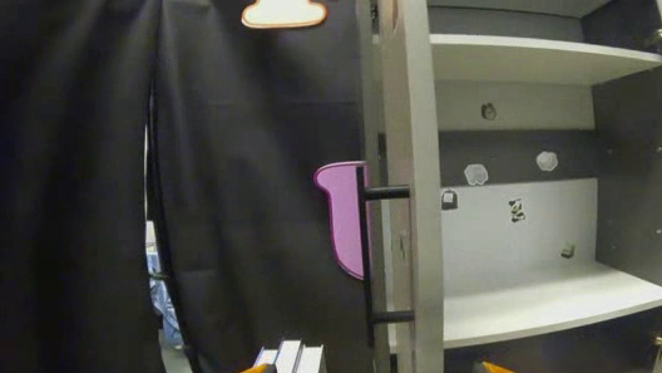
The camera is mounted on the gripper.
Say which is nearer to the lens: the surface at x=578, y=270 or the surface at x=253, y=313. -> The surface at x=578, y=270
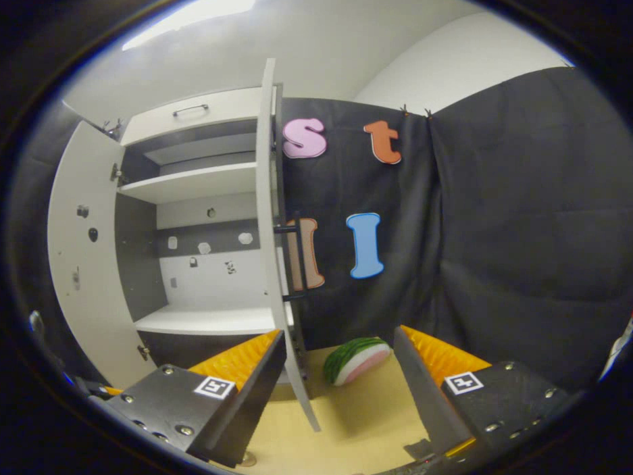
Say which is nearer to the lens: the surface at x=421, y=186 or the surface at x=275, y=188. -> The surface at x=275, y=188
